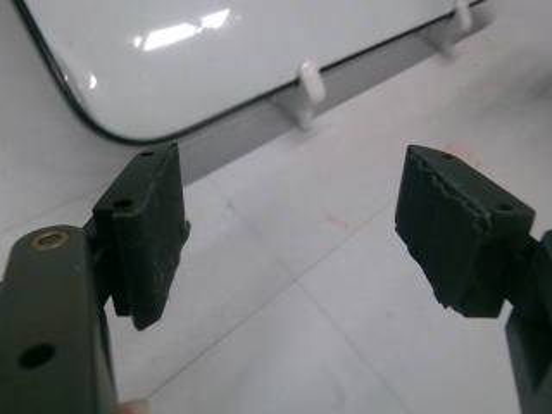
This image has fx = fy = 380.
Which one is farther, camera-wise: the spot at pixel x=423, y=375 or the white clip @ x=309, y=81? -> the white clip @ x=309, y=81
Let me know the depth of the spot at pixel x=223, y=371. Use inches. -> 5.8 inches
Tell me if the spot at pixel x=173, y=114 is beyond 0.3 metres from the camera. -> no
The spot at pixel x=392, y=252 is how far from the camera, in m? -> 0.196 metres
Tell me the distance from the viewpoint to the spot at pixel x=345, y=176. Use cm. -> 21.7 centimetres
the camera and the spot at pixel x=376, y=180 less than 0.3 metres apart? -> yes
